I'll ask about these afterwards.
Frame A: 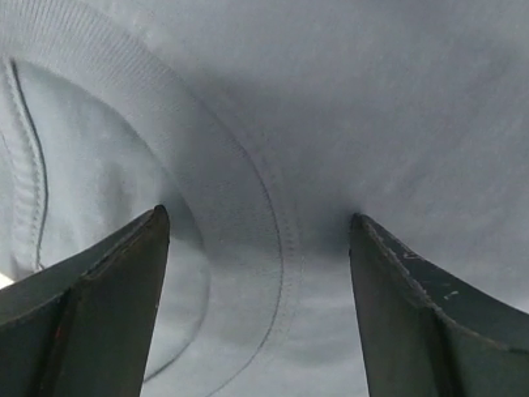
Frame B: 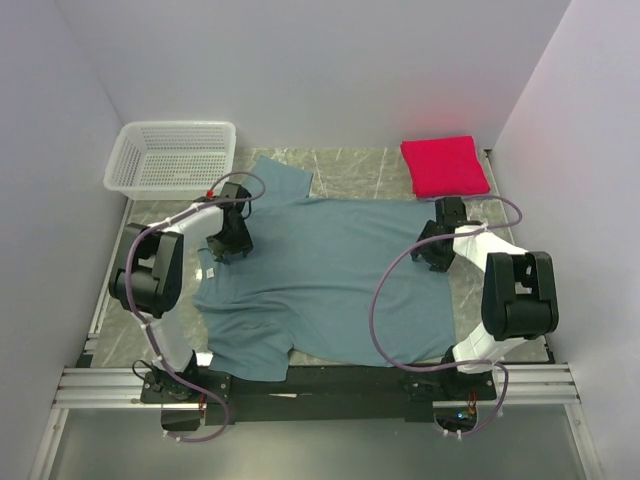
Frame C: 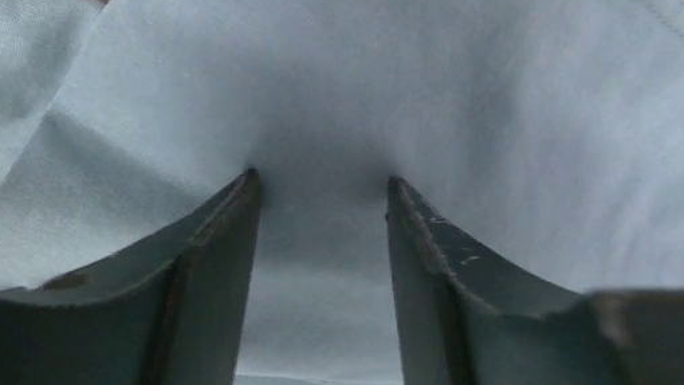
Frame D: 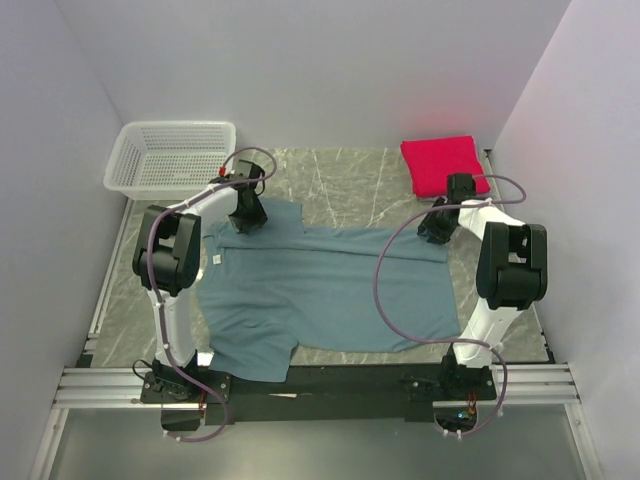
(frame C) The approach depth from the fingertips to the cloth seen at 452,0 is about 0.03 metres.
